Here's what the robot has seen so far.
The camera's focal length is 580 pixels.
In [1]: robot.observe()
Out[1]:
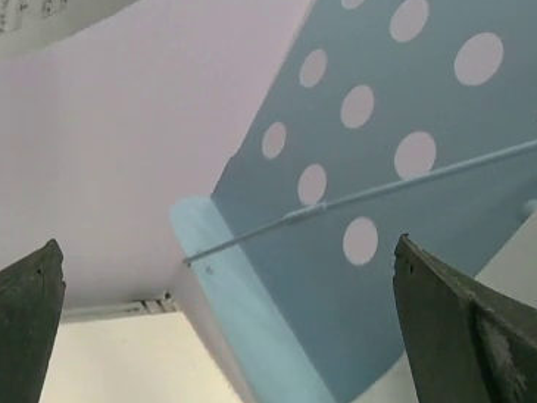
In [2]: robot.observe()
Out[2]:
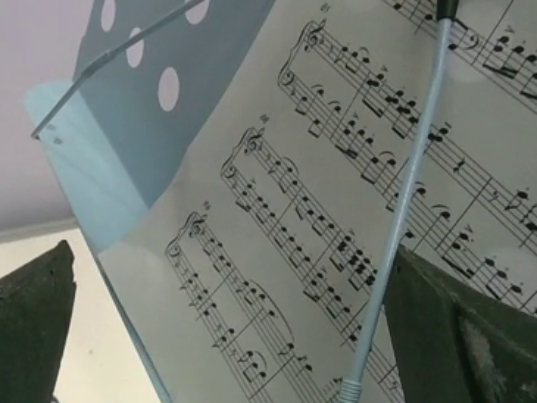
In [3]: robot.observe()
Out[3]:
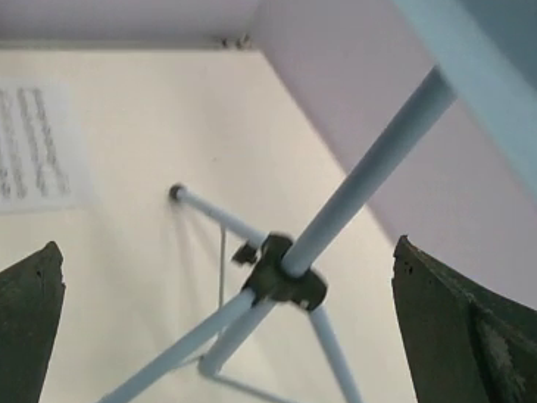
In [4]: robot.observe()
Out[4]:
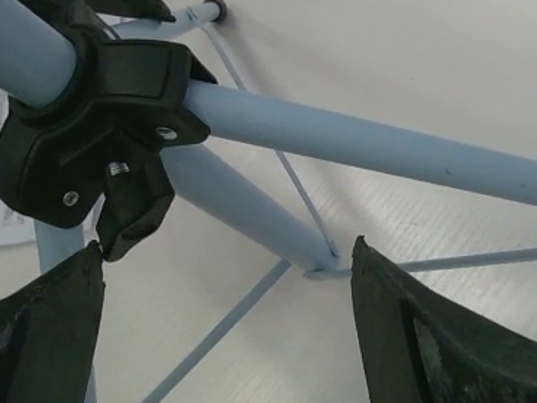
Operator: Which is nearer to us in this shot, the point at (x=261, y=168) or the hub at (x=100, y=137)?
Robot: The hub at (x=100, y=137).
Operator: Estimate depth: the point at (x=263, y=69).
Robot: 16.5 inches.
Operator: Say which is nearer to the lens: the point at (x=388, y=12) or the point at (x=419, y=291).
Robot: The point at (x=419, y=291).
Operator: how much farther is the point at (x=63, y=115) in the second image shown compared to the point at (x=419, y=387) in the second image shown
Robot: 8.0 inches.
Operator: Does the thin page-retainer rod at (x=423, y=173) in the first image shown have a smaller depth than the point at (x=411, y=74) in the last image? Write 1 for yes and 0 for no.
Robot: 1
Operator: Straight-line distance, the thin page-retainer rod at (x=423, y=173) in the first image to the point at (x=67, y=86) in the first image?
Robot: 21.1 inches.
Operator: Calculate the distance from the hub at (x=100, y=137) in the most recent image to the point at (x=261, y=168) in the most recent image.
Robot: 9.9 inches.
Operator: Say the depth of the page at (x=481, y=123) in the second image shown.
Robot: 5.5 inches.
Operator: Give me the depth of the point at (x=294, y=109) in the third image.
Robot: 37.0 inches.
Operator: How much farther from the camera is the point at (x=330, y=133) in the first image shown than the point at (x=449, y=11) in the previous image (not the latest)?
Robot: 2.4 inches.
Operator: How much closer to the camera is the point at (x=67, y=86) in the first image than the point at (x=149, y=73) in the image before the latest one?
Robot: 7.5 inches.
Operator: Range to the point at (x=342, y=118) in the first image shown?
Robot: 10.6 inches.
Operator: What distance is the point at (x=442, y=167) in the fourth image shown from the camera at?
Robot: 6.4 inches.
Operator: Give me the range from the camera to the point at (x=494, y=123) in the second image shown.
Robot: 5.4 inches.
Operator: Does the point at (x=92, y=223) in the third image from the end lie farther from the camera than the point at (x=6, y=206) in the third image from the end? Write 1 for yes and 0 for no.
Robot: 0
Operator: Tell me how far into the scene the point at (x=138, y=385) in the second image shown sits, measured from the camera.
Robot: 29.2 inches.
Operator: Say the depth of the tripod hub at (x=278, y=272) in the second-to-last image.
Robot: 16.1 inches.
